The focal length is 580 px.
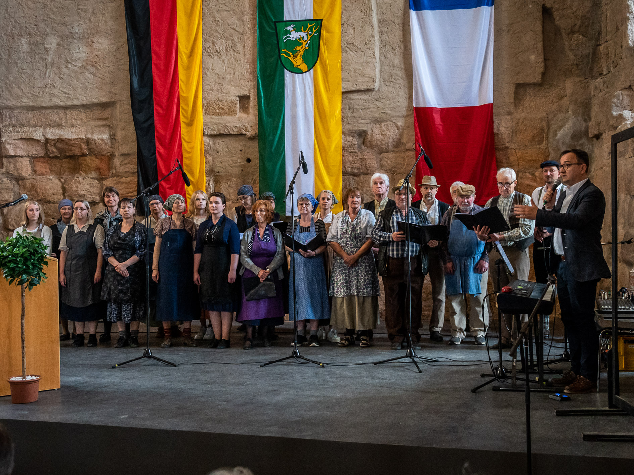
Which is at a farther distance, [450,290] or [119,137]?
[119,137]

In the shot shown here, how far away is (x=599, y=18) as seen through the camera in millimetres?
6664

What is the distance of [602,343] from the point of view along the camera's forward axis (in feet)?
13.8

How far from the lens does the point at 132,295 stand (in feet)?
18.9

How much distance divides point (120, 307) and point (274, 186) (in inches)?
100

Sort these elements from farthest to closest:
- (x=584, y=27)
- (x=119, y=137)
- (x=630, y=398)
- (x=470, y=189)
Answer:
(x=119, y=137) > (x=584, y=27) > (x=470, y=189) > (x=630, y=398)

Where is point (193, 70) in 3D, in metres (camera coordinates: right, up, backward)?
(-1.64, 2.21, -7.70)

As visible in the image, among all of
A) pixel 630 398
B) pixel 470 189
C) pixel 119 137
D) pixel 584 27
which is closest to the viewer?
pixel 630 398

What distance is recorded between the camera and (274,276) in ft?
18.6

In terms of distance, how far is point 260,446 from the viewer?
111 inches

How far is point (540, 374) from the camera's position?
3.83m

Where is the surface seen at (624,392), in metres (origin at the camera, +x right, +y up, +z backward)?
(1.92, -0.97, -3.69)

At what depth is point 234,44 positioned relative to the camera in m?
7.70

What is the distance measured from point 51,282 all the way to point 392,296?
9.61 ft

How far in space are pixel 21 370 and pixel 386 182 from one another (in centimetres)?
365

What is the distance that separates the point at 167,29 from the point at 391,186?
11.8 feet

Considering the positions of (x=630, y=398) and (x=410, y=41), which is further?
(x=410, y=41)

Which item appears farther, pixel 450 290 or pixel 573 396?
pixel 450 290

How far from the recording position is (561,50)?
6.97m

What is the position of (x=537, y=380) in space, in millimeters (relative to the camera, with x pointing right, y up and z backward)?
(1492, -973, -4000)

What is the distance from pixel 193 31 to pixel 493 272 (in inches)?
195

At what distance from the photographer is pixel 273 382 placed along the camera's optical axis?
407 centimetres

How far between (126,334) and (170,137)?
2.95 m
